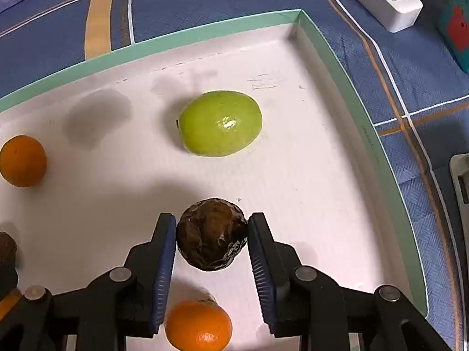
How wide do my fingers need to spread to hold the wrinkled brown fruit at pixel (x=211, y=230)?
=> approximately 1.1 inches
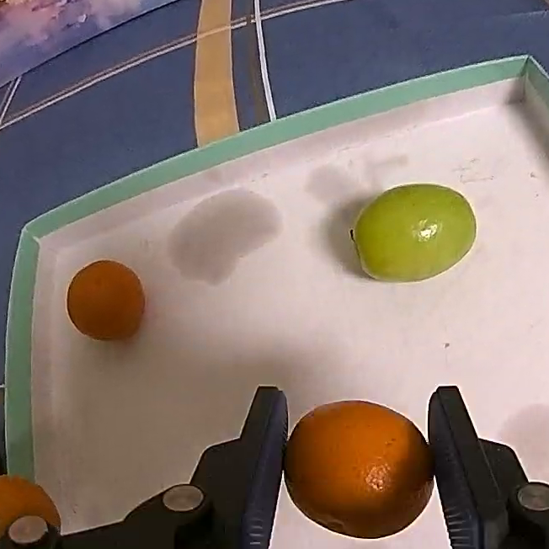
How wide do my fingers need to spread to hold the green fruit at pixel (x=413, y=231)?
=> approximately 1.9 inches
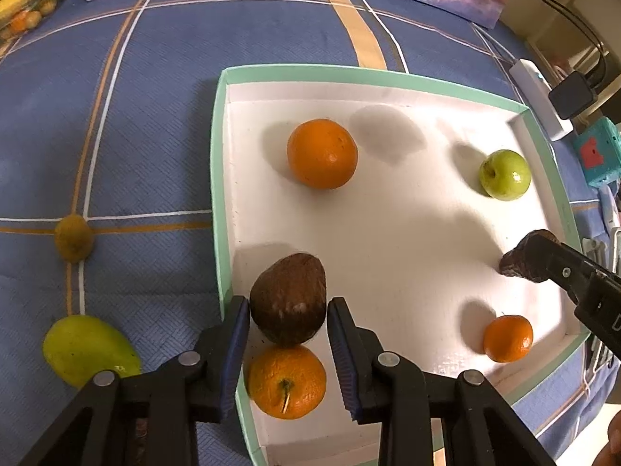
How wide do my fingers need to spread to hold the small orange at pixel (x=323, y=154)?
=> approximately 1.5 inches
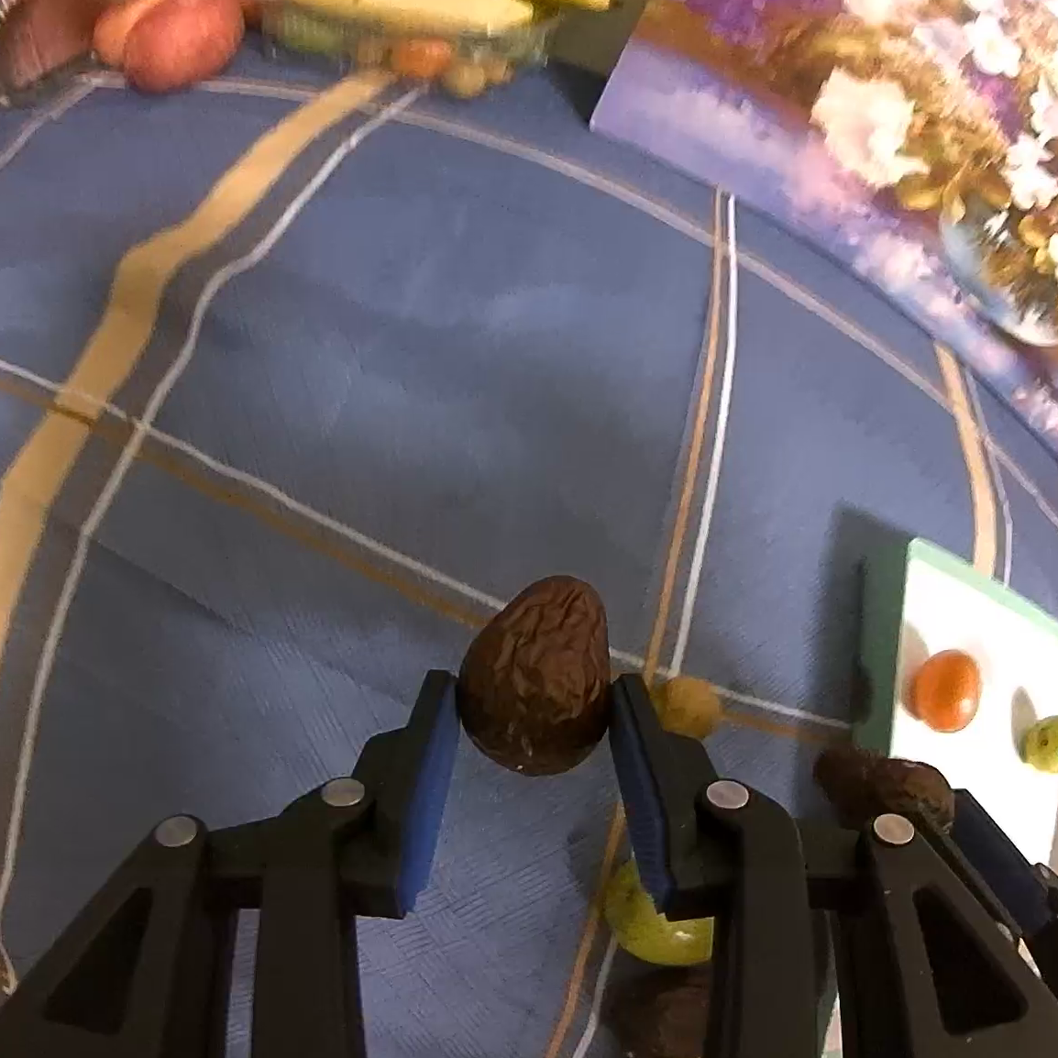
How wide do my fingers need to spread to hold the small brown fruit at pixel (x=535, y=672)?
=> approximately 1.2 inches
